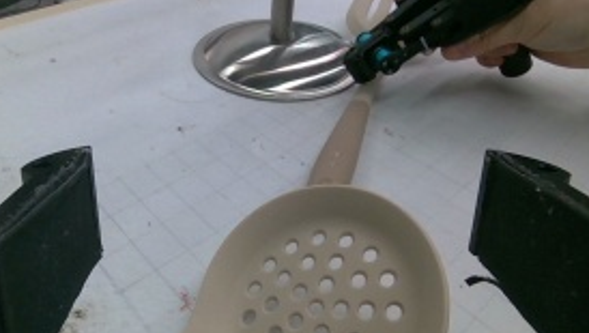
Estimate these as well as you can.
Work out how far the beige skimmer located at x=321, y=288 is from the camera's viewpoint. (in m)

0.201

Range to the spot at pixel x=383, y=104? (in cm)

36.8

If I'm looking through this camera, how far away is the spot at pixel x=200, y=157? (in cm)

30.0

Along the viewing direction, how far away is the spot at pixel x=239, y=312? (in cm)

20.6

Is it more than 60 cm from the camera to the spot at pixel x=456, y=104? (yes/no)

No

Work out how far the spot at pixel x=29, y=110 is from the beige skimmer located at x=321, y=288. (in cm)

25.7

